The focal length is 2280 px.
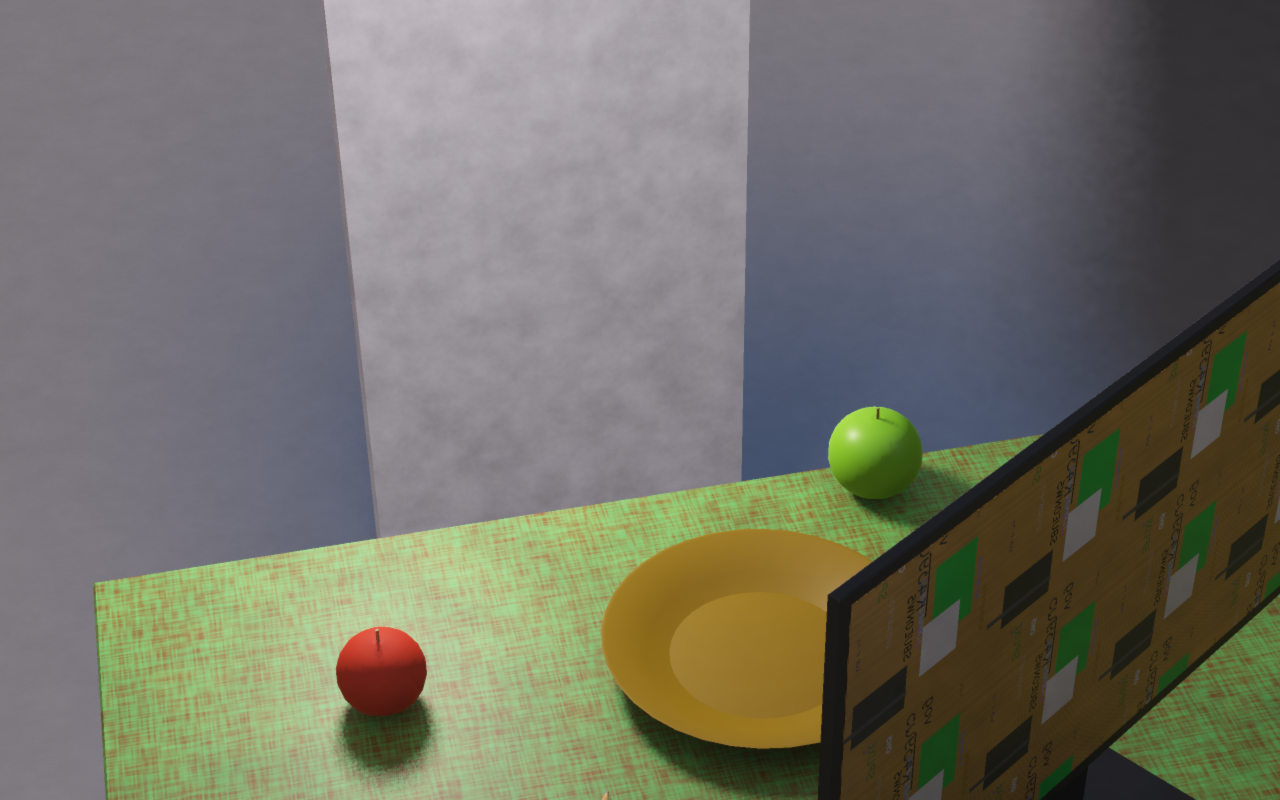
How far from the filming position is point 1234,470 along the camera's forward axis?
4.736 ft

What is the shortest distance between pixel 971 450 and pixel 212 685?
64.8cm

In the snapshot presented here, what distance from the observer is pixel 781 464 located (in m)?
3.38

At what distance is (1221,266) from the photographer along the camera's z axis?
378.5 cm

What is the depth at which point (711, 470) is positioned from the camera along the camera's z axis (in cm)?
305.2

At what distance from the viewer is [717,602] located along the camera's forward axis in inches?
68.49

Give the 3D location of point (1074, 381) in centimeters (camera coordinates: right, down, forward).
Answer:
(67.3, -2.9, 353.5)

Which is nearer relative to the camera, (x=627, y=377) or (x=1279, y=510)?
(x=1279, y=510)

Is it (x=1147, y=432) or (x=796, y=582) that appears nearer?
(x=1147, y=432)

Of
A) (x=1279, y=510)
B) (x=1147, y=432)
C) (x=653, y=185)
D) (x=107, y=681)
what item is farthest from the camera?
(x=653, y=185)

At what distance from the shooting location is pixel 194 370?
3.59 metres

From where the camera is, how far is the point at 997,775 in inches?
54.00

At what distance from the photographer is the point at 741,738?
5.256 ft

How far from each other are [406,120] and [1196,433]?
144.1 centimetres

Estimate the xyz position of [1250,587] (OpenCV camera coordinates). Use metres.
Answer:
(0.416, 0.128, 1.554)

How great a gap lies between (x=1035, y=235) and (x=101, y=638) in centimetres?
244.4

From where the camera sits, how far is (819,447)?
341.0 cm

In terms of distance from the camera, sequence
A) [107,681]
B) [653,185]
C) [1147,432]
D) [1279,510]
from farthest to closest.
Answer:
1. [653,185]
2. [107,681]
3. [1279,510]
4. [1147,432]

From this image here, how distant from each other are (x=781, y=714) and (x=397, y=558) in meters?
0.34

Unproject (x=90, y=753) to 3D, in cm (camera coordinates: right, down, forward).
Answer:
(-70.4, 45.3, 292.2)

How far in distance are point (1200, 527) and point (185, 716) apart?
731mm

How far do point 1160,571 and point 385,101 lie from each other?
4.640 ft
